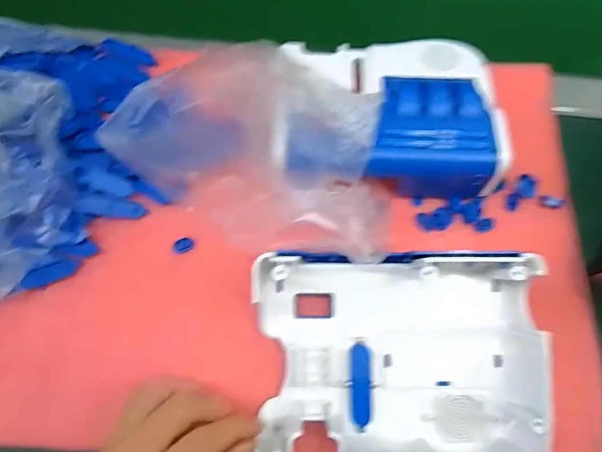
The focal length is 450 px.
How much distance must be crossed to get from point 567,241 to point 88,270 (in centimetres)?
38.1

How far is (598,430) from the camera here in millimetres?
320

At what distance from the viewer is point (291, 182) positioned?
337mm

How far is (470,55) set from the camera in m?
0.380

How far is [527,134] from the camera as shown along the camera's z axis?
15.81 inches

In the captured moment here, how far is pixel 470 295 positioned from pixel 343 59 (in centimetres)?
21.7

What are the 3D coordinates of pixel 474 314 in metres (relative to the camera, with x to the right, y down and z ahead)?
(0.124, 0.064, 0.322)

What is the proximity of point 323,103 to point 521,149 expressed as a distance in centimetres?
20.0

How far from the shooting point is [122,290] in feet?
1.179

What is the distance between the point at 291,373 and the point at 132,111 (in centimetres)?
21.0

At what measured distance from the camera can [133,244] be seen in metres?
0.361

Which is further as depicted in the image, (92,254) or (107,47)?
(107,47)

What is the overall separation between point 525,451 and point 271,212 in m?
0.235

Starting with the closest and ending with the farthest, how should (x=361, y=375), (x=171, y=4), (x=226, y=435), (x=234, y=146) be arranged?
(x=226, y=435)
(x=361, y=375)
(x=234, y=146)
(x=171, y=4)

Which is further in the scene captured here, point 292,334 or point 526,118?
point 526,118

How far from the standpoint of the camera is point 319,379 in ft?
1.013

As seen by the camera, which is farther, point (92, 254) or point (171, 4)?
point (171, 4)

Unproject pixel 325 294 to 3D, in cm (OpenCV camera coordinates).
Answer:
(1.8, 5.0, 32.9)

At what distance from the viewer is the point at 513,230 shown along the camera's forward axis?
365 millimetres

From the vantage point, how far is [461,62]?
0.381 m

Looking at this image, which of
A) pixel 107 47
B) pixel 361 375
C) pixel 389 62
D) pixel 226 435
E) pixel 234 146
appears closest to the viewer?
pixel 226 435

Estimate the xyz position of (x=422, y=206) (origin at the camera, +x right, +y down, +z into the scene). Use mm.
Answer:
(101, -16, 376)

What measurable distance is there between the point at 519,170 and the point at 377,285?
0.172 meters
